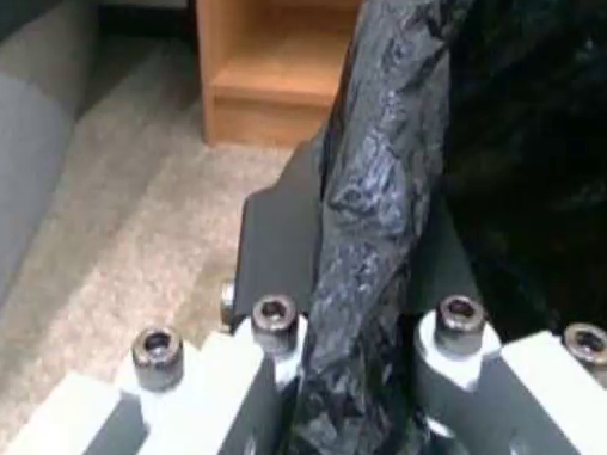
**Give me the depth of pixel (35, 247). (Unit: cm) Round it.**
Roughly 63 cm from the viewpoint.

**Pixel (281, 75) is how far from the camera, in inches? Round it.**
Somewhere near 31 in.

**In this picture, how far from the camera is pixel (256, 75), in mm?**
Estimated at 782 mm.

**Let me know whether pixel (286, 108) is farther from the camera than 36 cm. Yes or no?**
Yes.

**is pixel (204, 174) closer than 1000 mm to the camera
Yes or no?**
Yes.

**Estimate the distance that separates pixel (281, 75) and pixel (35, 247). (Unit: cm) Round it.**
Close to 35 cm.

